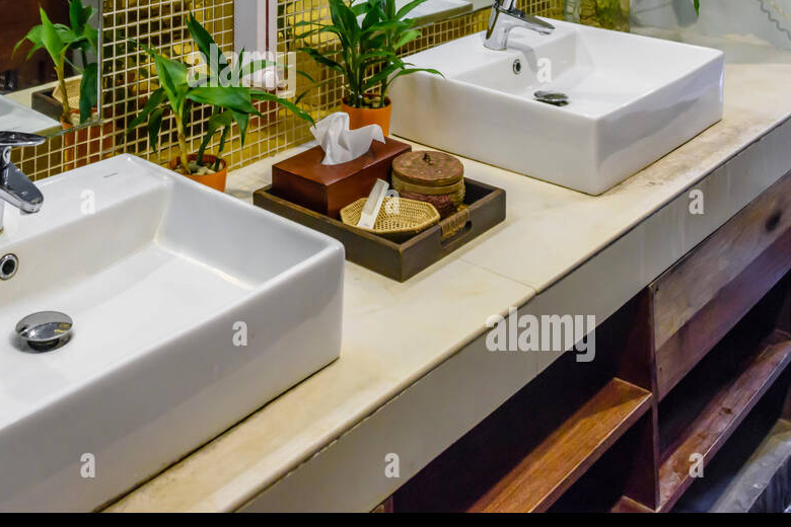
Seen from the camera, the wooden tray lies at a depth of 8 ft.
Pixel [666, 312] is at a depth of 9 ft.
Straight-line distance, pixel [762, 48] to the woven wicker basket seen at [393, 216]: 4 ft.
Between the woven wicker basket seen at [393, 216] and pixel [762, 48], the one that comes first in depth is the woven wicker basket seen at [393, 216].
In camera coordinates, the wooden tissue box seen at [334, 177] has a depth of 8 ft.
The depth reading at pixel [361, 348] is 7 ft.
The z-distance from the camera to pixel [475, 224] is 8 ft.
